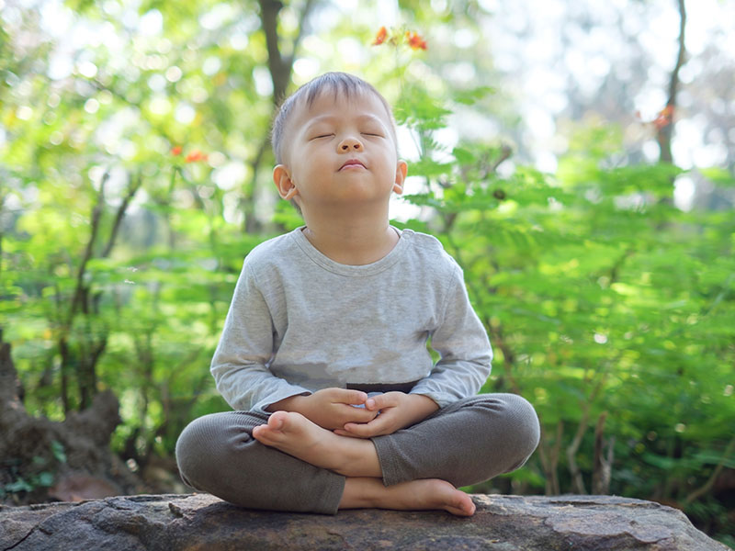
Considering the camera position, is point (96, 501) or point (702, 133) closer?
point (96, 501)

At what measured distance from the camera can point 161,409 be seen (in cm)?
435

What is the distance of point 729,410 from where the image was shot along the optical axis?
10.7 feet

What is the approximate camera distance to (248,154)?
8297 millimetres

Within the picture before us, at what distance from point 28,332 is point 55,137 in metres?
2.08

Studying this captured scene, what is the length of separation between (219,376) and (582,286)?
1870mm

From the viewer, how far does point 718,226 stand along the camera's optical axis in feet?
16.0

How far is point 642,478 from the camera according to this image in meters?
3.96

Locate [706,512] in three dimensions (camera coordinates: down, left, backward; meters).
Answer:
(1.41, -2.01, -3.76)

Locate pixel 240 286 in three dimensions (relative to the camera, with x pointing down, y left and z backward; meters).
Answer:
(0.03, 0.42, -2.08)

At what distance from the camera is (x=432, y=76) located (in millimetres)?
10922

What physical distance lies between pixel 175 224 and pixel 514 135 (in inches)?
584

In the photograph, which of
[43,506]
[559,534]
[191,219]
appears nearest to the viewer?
[559,534]

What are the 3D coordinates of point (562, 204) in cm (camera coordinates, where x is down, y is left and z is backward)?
(-32, -88, -287)

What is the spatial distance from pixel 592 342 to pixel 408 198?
3.80 ft

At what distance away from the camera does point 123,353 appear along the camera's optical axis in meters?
3.98

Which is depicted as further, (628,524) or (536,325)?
(536,325)

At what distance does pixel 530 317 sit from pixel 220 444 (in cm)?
180

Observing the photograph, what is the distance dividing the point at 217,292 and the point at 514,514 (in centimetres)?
244

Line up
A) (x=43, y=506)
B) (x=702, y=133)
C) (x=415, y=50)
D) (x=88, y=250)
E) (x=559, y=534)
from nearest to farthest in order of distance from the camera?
(x=559, y=534) → (x=43, y=506) → (x=415, y=50) → (x=88, y=250) → (x=702, y=133)

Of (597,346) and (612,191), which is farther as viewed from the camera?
(612,191)

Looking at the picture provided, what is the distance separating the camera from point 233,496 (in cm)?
177

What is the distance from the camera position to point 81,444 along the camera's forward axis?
2.97 m
